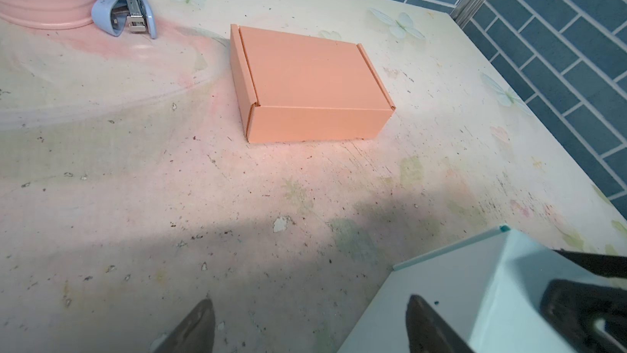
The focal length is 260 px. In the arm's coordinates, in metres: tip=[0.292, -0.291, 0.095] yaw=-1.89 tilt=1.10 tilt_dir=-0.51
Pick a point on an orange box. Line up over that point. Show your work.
Orange box: pixel (311, 91)
Spot straight below the gripper: (254, 328)
Error right in the image ≈ 0.026 m
Error up in the image ≈ 0.172 m
Image right, in the arm's axes = (cos(yaw), sin(yaw)) = (cos(-1.89), sin(-1.89)) = (-0.314, -0.949)
Image up, in the arm's axes = (-sin(yaw), cos(yaw)) = (0.949, -0.314)
Move = error right × image right + error up × image up = 0.026 × (-0.314, -0.949) + 0.172 × (0.949, -0.314) = (0.155, -0.079) m
Target = tip + move = (0.292, -0.291) + (0.155, -0.079) = (0.447, -0.370) m
Distance to move = √(0.155² + (-0.079)²) = 0.174 m
Lined up to begin with (within 0.02 m)? 0.174 ≥ 0.02, so no
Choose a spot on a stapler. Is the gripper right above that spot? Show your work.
Stapler: pixel (122, 8)
Spot straight below the gripper: (254, 328)
Error right in the image ≈ -0.153 m
Error up in the image ≈ 0.240 m
Image right, in the arm's axes = (cos(yaw), sin(yaw)) = (cos(-1.89), sin(-1.89)) = (-0.314, -0.949)
Image up, in the arm's axes = (-sin(yaw), cos(yaw)) = (0.949, -0.314)
Move = error right × image right + error up × image up = -0.153 × (-0.314, -0.949) + 0.240 × (0.949, -0.314) = (0.276, 0.070) m
Target = tip + move = (0.292, -0.291) + (0.276, 0.070) = (0.568, -0.221) m
Distance to move = √(0.276² + 0.070²) = 0.285 m
Lined up (within 0.02 m)? 0.285 ≥ 0.02, so no
